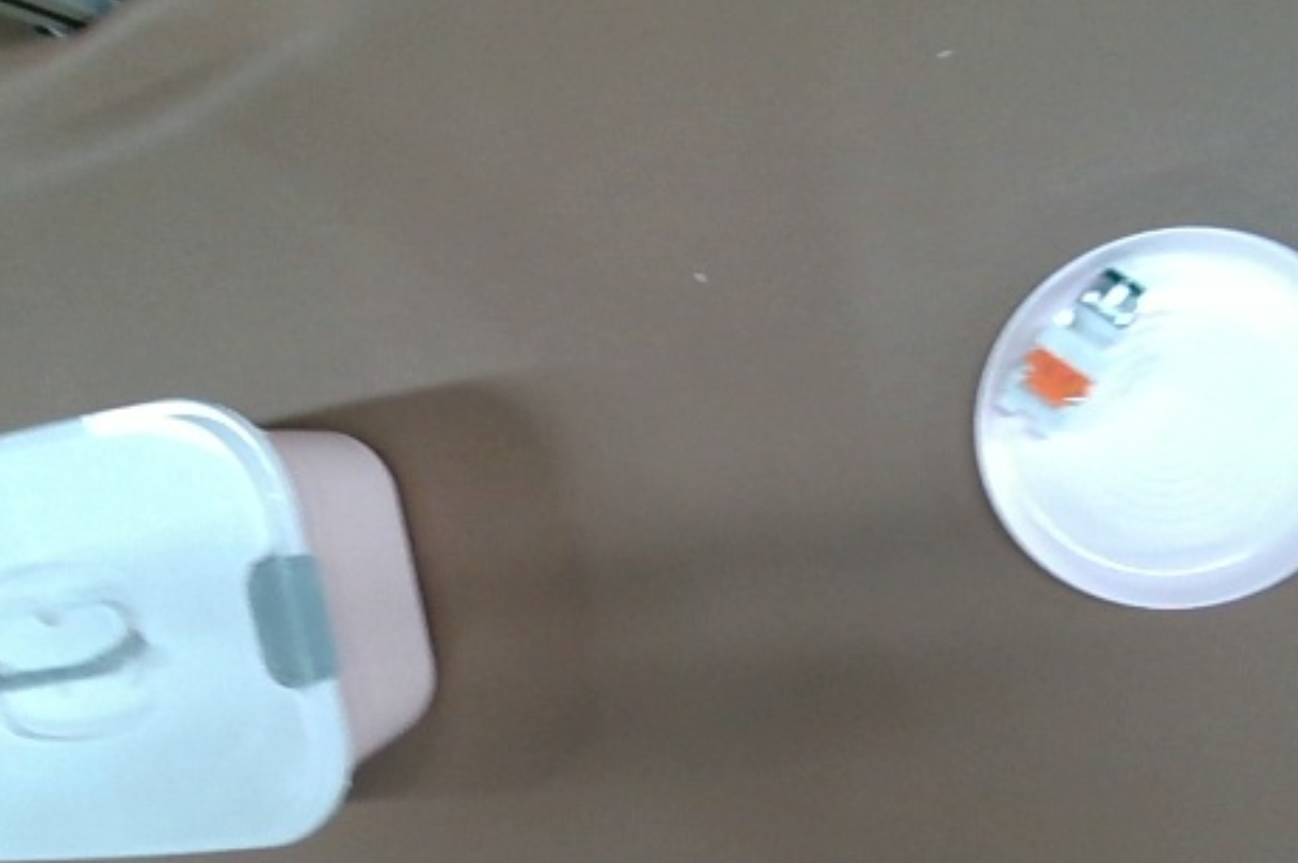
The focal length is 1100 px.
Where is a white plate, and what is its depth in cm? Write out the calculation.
Location: (1214, 463)
Opposite edges: (1183, 229), (1183, 607)
Span in the image = 607 - 229 = 378 px
Actual span ~ 18.3 cm
Distance from the camera = focal length * actual span / span in the image = 1100 * 18.3 / 378 = 53.3 cm
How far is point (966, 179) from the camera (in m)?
0.553
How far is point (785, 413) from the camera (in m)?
0.603
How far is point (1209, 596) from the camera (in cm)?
54.0
